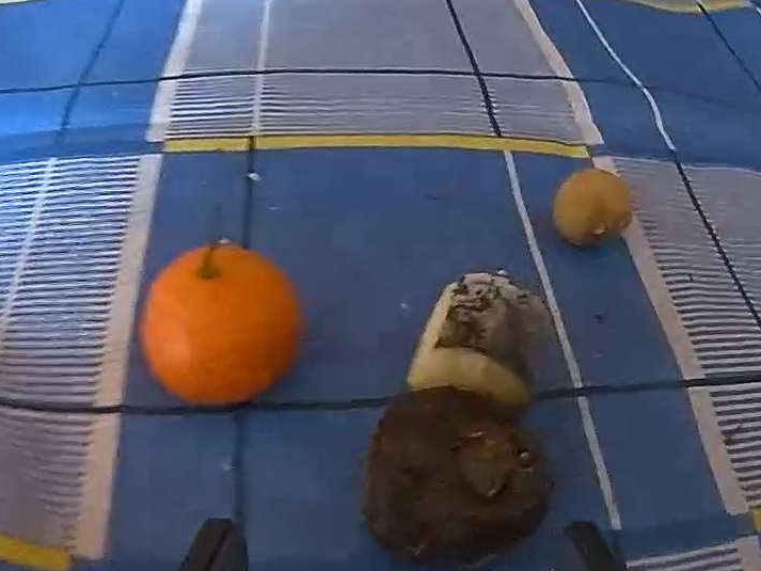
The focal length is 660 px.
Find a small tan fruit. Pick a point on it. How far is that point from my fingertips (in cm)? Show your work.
Where the fingertips would meet: at (395, 530), depth ≈ 13.1 cm
Small tan fruit: at (595, 205), depth ≈ 20.6 cm
Ahead = object depth - fingertip depth = 20.6 - 13.1 = 7.5 cm
Right of the fingertips ≈ 6.6 cm
Down from the fingertips ≈ -8.6 cm
Straight-line distance = √(ahead² + right² + down²) = √(7.5² + 6.6² + (-8.6)²) = 13.2 cm
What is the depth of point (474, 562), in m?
0.143
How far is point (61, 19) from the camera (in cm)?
27.7
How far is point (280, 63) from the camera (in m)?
0.262
